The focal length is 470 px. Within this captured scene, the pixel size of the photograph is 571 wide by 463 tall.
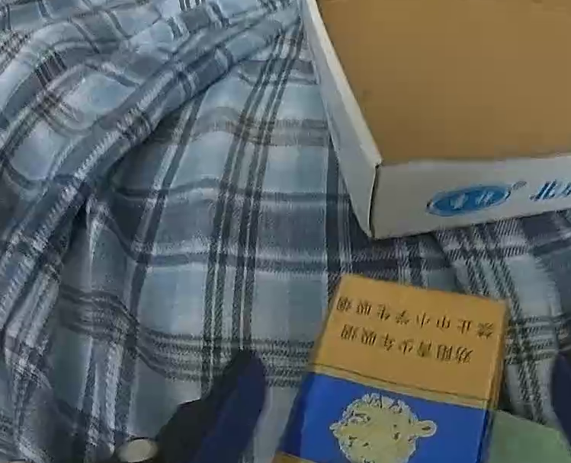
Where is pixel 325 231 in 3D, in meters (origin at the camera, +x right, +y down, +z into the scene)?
(0.015, 0.000, 0.177)

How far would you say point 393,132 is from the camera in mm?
200

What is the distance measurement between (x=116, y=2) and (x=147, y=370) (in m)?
0.25

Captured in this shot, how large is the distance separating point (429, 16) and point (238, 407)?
0.25 meters

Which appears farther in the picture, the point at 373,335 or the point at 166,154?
the point at 166,154

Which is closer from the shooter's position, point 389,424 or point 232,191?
point 389,424

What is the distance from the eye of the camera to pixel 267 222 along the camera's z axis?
7.09 inches

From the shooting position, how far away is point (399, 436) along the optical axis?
0.11 metres

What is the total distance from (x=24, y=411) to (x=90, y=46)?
0.20 meters

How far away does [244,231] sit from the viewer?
17.7 centimetres

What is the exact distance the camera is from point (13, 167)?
0.18 metres

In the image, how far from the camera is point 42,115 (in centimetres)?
19.6

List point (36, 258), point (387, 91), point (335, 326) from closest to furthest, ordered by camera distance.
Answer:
point (335, 326) → point (36, 258) → point (387, 91)

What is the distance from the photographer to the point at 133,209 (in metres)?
0.18

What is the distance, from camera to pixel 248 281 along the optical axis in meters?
0.17

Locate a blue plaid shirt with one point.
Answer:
[51, 191]

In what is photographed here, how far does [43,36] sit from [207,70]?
107mm

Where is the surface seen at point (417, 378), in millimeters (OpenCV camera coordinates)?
(34, 40, 117)
